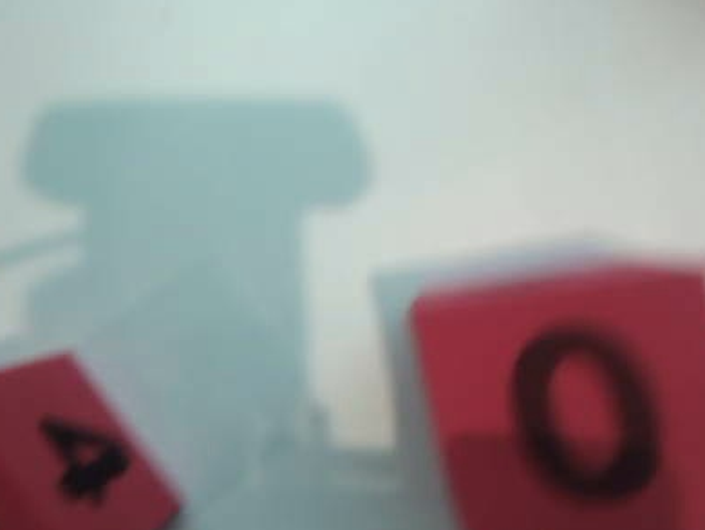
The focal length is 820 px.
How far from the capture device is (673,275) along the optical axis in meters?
0.141

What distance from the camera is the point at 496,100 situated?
0.636 ft

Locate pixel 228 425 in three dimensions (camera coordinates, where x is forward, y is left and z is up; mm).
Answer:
(204, 31, -40)

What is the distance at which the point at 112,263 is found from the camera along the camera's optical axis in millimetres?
208

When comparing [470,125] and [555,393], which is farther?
[470,125]

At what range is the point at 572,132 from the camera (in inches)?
7.55

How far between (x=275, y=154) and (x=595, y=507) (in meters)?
0.107

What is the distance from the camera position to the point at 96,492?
0.177m

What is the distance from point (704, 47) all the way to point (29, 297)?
0.569ft

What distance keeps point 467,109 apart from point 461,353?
72 millimetres

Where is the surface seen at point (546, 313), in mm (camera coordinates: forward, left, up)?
(143, -33, -8)

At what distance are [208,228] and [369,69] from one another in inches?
2.20

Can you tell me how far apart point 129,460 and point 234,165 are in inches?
3.02

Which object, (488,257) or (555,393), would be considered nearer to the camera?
(555,393)

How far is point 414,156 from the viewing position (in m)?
0.197

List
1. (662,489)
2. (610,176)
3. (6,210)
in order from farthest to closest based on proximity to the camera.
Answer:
(6,210), (610,176), (662,489)

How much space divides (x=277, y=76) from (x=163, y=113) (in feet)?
0.101

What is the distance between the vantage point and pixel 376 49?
19.8cm

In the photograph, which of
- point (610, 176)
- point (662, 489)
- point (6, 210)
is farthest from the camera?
point (6, 210)

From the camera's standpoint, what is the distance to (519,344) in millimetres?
144

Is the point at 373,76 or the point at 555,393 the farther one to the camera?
the point at 373,76

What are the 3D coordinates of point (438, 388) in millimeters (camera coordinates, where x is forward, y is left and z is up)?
(146, -15, -22)

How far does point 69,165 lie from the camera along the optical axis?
0.209m
